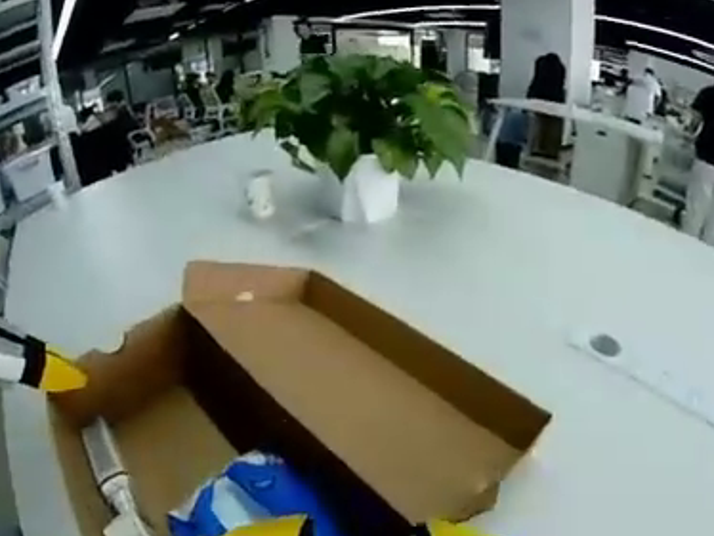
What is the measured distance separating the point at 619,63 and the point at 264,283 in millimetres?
6844

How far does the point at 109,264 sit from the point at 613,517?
807 mm

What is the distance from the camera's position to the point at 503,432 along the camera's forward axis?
28.7cm

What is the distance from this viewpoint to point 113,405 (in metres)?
0.310

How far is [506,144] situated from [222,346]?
13.401 feet

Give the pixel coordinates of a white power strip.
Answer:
(672,384)

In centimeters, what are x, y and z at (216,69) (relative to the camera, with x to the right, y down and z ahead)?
(-226.2, -333.9, 579.6)

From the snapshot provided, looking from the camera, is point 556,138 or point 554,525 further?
point 556,138

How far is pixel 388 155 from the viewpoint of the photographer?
56.9 cm

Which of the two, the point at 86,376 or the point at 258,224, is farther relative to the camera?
the point at 258,224

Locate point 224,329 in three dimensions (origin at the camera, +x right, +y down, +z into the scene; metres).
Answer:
(-0.110, 0.049, 0.321)

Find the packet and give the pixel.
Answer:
[252,517]

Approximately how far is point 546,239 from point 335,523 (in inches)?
23.56

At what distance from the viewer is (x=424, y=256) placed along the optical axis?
1.930ft

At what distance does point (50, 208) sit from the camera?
1121 mm

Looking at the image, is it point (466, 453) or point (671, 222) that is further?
point (671, 222)

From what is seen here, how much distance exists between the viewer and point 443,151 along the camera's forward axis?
591 millimetres

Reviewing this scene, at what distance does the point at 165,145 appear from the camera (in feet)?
15.677

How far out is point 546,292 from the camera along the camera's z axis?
497 mm
